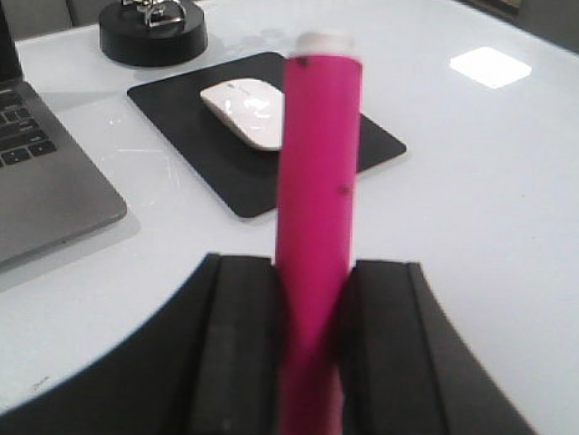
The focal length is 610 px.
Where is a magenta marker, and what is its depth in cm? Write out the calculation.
Position in the image: (325, 71)
Edge pixels: (275, 260), (349, 264)
Span in pixels = √((349 − 275)² + (264 − 260)²) = 74 px
Physical span ≈ 1.3 cm
Depth = focal length × physical span ÷ span in pixels = 610 × 1.3 ÷ 74 = 10.7 cm
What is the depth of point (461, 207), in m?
0.46
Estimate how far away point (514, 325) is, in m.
0.37
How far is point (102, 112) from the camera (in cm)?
52.5
